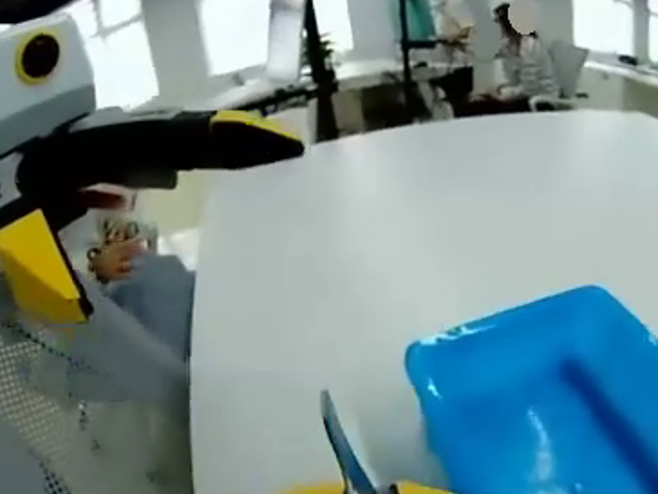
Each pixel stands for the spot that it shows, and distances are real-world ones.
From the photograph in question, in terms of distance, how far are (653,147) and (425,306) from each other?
0.662 m

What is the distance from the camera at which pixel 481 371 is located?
0.579 ft

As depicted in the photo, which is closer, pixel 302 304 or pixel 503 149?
pixel 302 304

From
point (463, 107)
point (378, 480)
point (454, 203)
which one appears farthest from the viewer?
point (463, 107)

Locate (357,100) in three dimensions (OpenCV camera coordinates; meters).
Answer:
(0.175, -1.031, 2.533)

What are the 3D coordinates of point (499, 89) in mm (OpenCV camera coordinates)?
(941, -937, 1904)

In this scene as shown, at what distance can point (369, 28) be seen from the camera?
144.93 inches

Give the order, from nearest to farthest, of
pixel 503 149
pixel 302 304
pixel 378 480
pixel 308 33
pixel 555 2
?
pixel 378 480
pixel 302 304
pixel 503 149
pixel 308 33
pixel 555 2

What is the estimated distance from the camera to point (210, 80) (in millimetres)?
3602

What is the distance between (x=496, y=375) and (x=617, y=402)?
74 millimetres

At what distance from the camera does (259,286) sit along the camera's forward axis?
1.068 ft

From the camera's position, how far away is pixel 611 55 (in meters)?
3.717

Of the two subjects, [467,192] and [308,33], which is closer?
[467,192]

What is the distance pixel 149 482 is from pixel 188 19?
13.811 feet

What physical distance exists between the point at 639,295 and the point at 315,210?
0.341 meters

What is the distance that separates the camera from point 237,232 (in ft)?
1.414

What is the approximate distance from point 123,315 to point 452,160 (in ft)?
1.505

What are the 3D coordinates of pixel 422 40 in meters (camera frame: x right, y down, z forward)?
(0.406, -0.989, 1.578)

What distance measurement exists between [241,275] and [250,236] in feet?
0.258

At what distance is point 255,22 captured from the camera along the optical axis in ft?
11.214

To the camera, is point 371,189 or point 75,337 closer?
point 75,337

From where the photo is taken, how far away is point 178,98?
361.2cm

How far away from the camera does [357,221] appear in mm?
397
